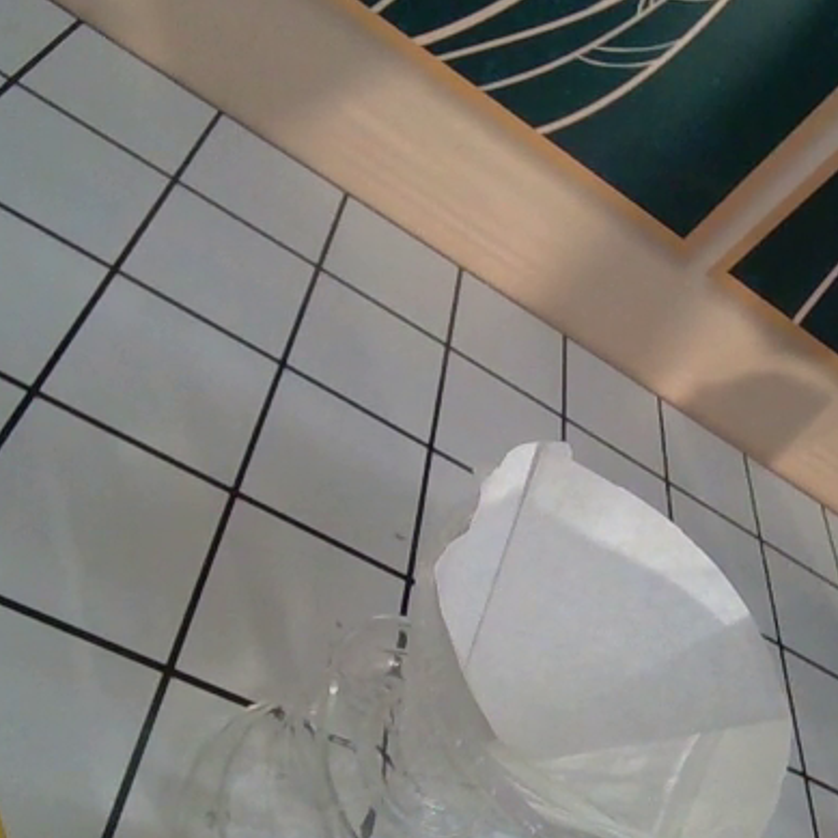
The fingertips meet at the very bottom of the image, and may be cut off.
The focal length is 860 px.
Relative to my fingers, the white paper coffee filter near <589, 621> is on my right.
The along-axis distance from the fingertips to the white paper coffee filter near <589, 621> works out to one hundred thirty-three millimetres.
